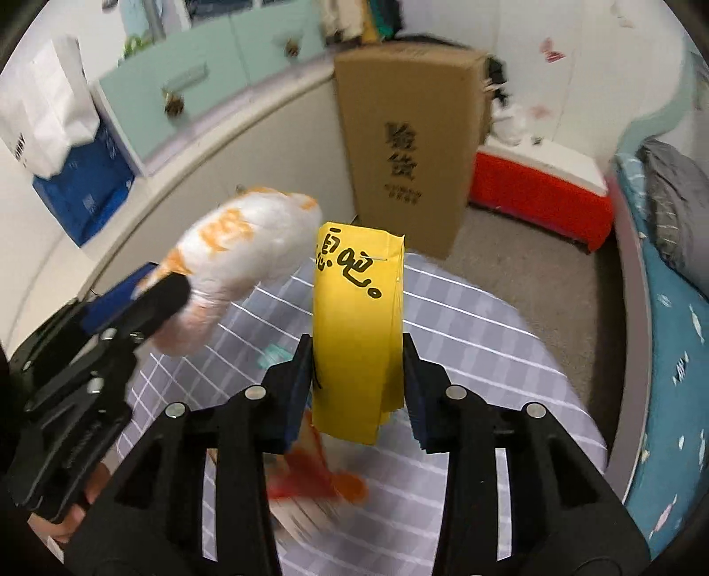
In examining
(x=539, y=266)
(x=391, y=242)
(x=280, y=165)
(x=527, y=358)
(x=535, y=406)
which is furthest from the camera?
(x=539, y=266)

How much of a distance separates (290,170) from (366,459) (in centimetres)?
80.5

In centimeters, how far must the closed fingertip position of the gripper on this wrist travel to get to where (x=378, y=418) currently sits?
3.5

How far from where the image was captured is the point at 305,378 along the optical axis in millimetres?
98

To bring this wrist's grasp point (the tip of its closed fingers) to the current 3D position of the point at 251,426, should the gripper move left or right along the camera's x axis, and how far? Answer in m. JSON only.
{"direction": "left", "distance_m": 0.030}

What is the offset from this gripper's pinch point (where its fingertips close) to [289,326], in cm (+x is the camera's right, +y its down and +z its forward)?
(-9.2, 3.3, 22.6)

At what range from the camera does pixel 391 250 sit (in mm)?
116

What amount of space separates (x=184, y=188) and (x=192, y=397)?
443 millimetres

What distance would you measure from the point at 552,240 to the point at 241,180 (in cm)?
142.5

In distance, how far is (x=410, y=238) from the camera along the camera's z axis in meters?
1.134

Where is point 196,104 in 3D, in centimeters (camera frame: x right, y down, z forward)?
(-39.1, -41.3, 48.3)

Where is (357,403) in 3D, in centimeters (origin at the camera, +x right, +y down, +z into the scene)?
(0.0, 5.6, 10.9)

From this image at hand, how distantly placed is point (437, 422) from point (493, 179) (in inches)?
49.75

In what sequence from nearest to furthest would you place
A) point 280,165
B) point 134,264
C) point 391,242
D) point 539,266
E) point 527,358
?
point 391,242, point 527,358, point 134,264, point 280,165, point 539,266

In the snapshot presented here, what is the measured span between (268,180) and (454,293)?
646 millimetres

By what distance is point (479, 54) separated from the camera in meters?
0.651

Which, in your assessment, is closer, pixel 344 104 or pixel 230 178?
pixel 230 178

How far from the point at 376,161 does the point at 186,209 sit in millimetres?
663

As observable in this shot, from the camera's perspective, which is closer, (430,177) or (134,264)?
(134,264)

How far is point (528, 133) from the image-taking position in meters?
1.066

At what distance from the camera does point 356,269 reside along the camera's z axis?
0.114 m

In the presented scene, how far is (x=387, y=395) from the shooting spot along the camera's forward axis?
0.360 feet

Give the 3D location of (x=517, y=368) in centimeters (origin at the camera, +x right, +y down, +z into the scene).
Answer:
(16.8, 9.8, 24.0)

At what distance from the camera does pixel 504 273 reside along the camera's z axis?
109.5 centimetres

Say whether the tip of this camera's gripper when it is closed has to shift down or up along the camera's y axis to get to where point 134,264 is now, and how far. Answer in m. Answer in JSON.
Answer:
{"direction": "up", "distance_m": 0.058}

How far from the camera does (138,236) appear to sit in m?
0.429

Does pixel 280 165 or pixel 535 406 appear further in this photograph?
pixel 280 165
